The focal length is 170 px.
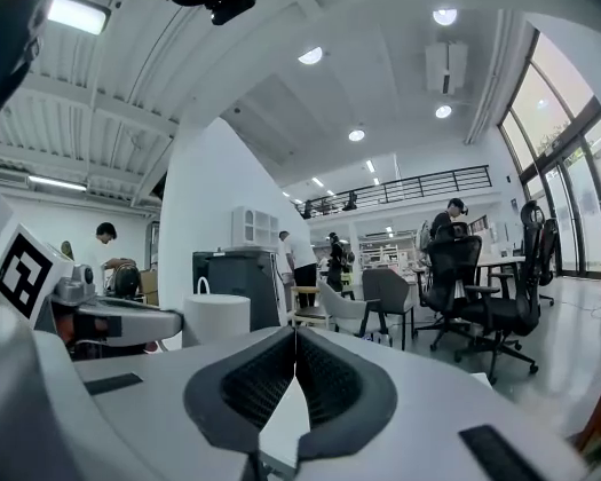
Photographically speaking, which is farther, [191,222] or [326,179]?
[326,179]

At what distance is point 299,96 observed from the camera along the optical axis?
458.1cm

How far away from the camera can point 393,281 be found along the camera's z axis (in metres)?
1.33

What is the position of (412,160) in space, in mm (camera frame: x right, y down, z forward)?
(3947, -2808, 5208)

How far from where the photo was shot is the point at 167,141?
5.350 feet

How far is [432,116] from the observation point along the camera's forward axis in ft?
13.78

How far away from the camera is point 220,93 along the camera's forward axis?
3.997 ft

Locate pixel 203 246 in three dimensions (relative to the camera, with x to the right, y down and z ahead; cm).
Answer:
(-138.3, 8.6, 225.8)

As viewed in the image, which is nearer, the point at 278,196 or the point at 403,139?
the point at 278,196

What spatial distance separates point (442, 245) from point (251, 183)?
11.109 ft

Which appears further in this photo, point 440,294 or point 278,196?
point 278,196

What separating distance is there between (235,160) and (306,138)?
14.303 feet

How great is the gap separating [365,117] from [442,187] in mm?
3417

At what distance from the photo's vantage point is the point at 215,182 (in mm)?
2643

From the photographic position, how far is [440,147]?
4.55m

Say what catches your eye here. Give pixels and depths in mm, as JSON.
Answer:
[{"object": "cup", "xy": [216, 317], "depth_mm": 148}]

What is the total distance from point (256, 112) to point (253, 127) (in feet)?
2.18

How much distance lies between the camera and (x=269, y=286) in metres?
1.50
